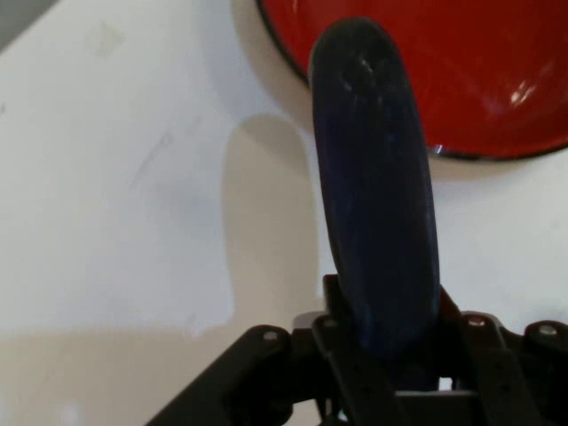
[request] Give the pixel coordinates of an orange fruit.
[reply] Orange fruit not visible.
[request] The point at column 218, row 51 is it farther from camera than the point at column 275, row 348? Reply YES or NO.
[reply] YES.
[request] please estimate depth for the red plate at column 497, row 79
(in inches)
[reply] 13.1
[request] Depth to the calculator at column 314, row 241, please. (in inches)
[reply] Can't see any calculator.
